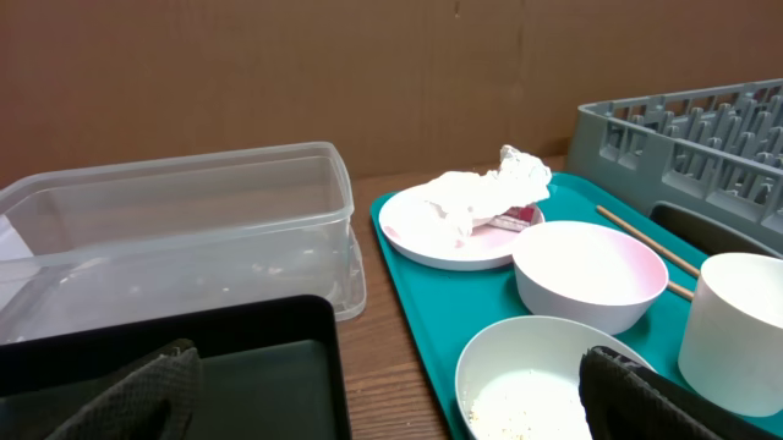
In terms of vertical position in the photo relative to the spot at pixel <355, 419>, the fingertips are further up.
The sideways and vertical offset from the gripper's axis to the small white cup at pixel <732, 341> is 7.8 in right and 3.6 in down.
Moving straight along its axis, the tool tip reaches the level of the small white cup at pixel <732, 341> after 4.1 in.
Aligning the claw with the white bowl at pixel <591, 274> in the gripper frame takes 7.3 in right and 5.3 in down.
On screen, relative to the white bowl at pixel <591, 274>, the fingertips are lower.
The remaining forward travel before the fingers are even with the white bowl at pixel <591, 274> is 9.4 in.
